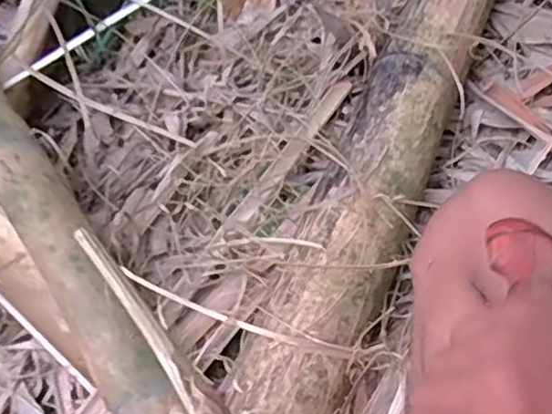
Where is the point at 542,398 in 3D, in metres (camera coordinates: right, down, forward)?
(0.110, 0.081, 0.238)

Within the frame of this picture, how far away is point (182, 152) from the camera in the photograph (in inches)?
33.83

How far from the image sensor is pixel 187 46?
978mm

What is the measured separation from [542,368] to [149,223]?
623 mm

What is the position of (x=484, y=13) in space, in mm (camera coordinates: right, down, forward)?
(286, -271, 817)

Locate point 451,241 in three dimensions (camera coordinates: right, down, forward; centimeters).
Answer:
(13.7, 2.7, 46.8)

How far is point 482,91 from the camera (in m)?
0.802

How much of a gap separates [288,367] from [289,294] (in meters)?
0.075

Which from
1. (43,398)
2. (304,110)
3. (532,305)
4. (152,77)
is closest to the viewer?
(532,305)

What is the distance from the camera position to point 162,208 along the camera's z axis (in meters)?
0.806

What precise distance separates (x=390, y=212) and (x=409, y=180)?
5.0 cm

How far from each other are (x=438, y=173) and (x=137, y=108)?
0.418 meters

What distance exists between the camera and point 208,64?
967 mm

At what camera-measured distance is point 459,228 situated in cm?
46.4

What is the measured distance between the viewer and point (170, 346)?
13.07 inches

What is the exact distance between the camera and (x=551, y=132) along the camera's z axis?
707 mm

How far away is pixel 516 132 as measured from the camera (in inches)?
29.89

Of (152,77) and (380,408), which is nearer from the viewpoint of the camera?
(380,408)

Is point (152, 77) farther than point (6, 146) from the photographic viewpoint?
Yes

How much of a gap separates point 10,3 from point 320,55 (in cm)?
46.2

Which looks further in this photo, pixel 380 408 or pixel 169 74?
pixel 169 74

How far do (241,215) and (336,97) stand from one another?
0.212 m

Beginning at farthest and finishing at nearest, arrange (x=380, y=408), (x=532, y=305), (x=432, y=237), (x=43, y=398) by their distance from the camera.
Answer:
(x=43, y=398) > (x=380, y=408) > (x=432, y=237) > (x=532, y=305)
